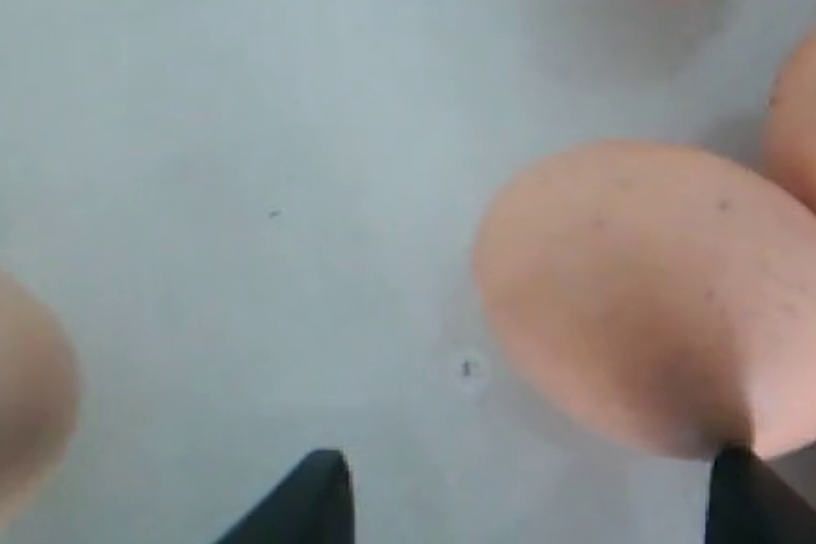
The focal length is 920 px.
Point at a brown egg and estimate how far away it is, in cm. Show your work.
Location: (670, 297)
Endpoints: (608, 435), (743, 167)
Apparent size = sqrt((743 - 608)^2 + (435 - 167)^2) = 300 px
True size ≈ 4.1 cm
Depth = focal length * true size / apparent size = 920 * 4.1 / 300 = 12.6 cm
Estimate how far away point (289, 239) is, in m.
0.152
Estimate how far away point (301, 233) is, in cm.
15.3
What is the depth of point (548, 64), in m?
0.168
